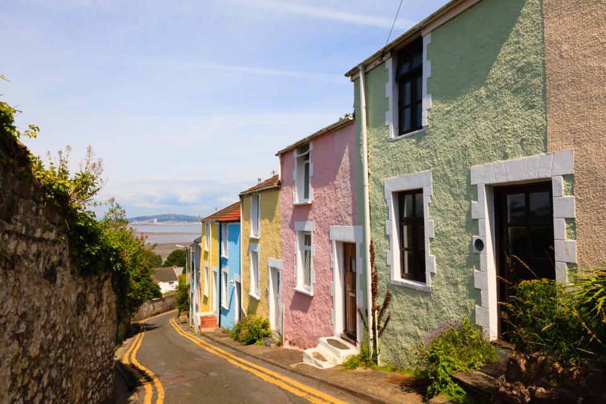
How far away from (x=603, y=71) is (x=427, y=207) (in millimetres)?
3188

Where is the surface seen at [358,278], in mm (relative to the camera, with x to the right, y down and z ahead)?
(1280, 1757, 9148)

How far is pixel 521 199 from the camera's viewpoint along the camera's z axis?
5.88 m

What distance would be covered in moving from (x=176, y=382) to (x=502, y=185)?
7.89 metres

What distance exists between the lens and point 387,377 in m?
7.31

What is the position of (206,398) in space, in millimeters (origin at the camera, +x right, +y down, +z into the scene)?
(-1808, 3670, 7453)

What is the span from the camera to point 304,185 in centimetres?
1291

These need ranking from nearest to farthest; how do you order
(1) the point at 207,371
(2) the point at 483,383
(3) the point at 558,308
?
(3) the point at 558,308, (2) the point at 483,383, (1) the point at 207,371

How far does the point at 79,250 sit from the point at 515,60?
22.5ft

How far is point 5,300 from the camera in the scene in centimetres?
378

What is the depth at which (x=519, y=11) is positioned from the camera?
5.59m

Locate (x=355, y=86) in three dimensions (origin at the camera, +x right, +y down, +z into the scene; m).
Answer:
(1.21, -2.69, 9.26)

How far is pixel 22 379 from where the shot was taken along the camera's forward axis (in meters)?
4.11

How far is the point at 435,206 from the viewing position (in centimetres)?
696

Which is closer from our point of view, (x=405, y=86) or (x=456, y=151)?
(x=456, y=151)

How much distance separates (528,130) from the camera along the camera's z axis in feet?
17.9

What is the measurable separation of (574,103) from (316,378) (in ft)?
20.7

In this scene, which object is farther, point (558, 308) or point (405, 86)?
point (405, 86)

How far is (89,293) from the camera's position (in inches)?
252

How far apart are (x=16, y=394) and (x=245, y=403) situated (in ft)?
12.5

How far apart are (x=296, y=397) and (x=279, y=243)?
297 inches

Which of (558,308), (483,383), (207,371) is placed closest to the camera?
(558,308)
